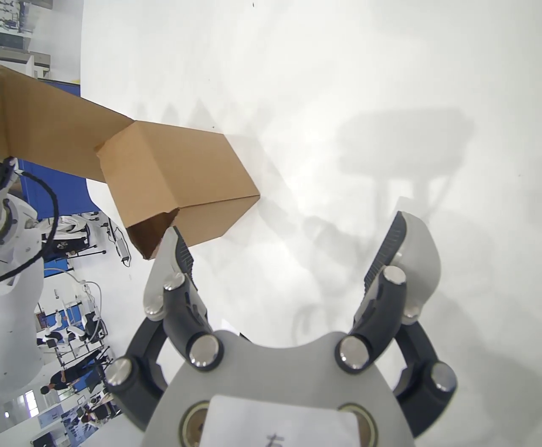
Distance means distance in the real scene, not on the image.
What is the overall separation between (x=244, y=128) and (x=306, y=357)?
0.185 metres

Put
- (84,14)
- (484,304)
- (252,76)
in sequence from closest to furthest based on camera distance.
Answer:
(484,304) < (252,76) < (84,14)

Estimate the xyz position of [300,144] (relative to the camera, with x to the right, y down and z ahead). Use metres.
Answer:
(0.018, -0.057, 0.161)

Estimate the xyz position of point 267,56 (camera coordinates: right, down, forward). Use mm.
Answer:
(-9, -133, 165)

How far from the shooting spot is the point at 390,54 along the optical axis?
118mm

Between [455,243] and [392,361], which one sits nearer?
[455,243]

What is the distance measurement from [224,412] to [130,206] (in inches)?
5.22

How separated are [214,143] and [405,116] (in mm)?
151

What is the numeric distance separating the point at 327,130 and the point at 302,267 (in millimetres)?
111

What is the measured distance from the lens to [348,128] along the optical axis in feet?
0.456

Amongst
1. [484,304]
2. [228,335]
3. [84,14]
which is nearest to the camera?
[228,335]

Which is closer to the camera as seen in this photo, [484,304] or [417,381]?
[417,381]

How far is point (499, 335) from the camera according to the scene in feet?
0.357

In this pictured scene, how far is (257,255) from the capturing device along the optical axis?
205 millimetres

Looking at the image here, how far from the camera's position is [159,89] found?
0.864ft

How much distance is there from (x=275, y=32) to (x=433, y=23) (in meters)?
0.110

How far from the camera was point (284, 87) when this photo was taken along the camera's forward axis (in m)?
0.161

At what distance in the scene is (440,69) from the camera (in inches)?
4.20

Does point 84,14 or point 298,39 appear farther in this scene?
point 84,14

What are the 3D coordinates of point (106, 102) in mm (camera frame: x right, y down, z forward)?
(-345, -228, 378)

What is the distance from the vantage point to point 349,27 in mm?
128

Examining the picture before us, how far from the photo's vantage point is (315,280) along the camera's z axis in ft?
0.564

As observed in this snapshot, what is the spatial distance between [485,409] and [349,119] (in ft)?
0.687
